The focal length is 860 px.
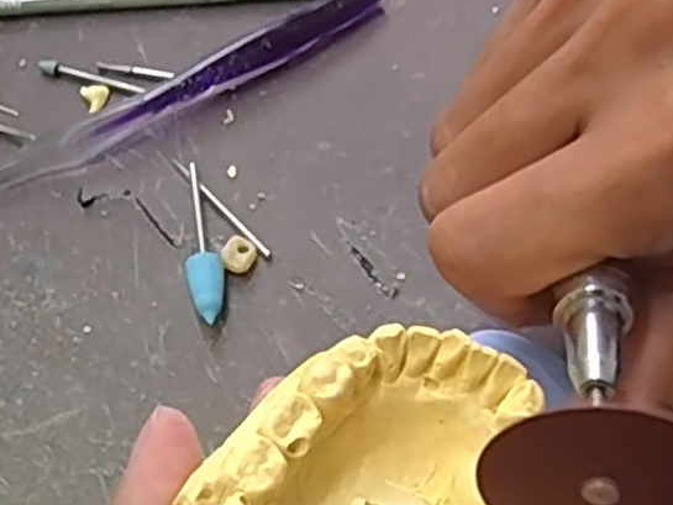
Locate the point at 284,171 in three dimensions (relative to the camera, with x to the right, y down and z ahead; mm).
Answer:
(-16, -24, 254)

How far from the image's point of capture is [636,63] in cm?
15.0

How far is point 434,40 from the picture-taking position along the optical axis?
280 mm

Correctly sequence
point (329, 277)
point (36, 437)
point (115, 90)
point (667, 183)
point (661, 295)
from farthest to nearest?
point (115, 90)
point (329, 277)
point (36, 437)
point (661, 295)
point (667, 183)

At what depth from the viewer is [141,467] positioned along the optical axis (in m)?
0.129

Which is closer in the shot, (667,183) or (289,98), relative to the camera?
(667,183)

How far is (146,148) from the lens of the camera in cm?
25.6

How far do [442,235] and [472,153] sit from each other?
19mm

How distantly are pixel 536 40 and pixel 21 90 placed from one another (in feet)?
0.537

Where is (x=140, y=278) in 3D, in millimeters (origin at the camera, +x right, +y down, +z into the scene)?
(-55, 7, 235)

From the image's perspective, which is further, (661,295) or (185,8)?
(185,8)

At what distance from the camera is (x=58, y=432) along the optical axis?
0.705 ft

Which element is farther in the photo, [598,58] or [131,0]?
[131,0]

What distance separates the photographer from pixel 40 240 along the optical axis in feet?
0.786

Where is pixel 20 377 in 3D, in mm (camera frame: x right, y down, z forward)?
(-84, 33, 221)

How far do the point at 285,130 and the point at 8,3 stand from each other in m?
0.100

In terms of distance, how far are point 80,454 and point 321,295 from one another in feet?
0.249

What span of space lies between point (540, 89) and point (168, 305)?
0.117 meters

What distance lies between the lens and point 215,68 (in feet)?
0.839

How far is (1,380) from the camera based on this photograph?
0.220 metres

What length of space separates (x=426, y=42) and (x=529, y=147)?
127 mm

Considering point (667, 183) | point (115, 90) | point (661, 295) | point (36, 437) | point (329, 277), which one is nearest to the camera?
point (667, 183)

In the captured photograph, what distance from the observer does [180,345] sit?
0.748ft
